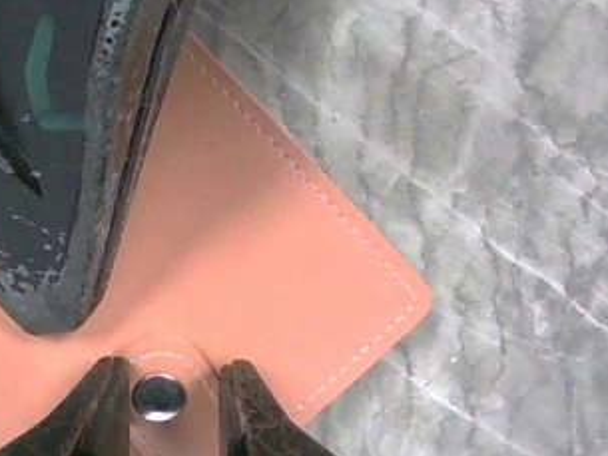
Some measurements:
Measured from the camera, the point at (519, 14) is 17.2 cm away.
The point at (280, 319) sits 14.8 cm from the camera.
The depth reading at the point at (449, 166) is 17.3 cm.
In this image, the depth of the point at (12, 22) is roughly 9.6 cm.
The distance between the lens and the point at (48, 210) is 11.5 cm.
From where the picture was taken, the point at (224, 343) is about 14.8 cm away.
